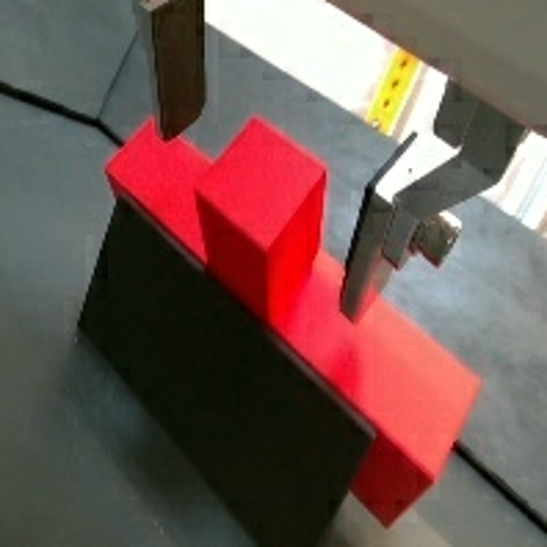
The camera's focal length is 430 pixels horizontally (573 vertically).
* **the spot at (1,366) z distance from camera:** 14.0 centimetres
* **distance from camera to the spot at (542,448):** 33.8 centimetres
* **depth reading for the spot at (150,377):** 16.6 centimetres
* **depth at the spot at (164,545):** 12.5 centimetres
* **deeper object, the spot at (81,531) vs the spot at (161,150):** the spot at (161,150)
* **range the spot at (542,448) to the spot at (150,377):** 30.9 centimetres
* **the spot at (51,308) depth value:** 18.2 centimetres
